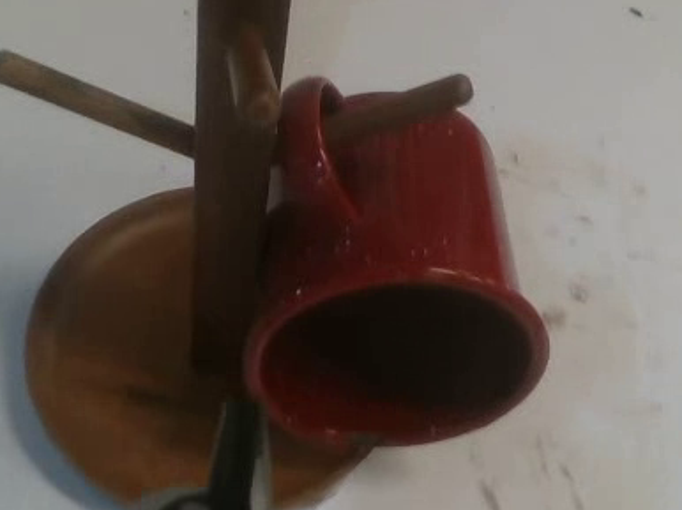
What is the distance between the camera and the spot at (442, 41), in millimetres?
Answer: It's 567 mm away.
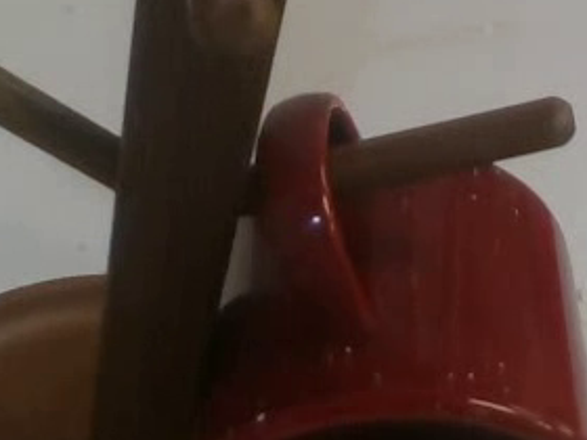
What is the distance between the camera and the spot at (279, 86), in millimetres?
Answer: It's 490 mm away.
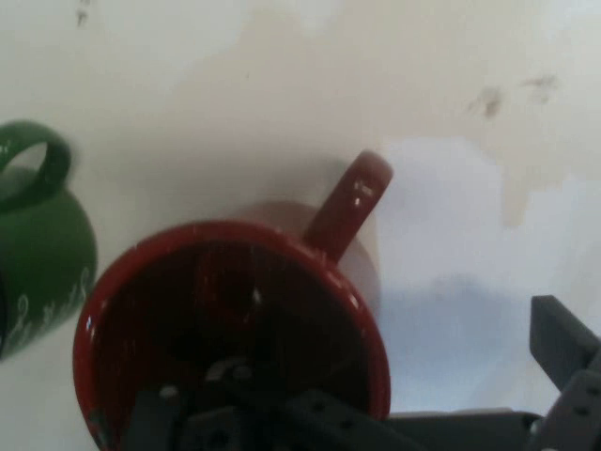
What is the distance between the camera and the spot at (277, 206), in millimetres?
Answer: It's 255 mm away.
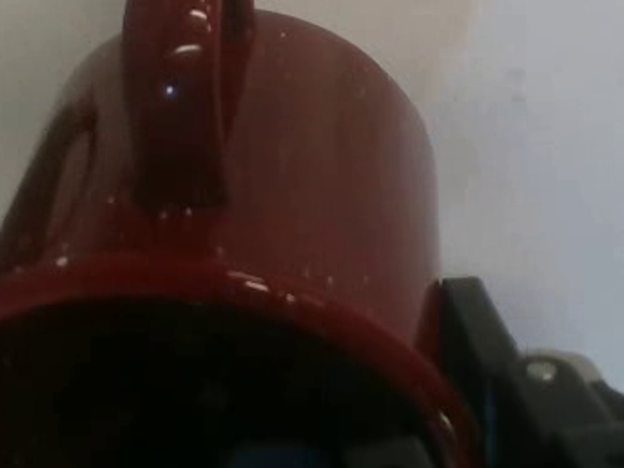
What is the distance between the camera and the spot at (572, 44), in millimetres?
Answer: It's 282 mm away.
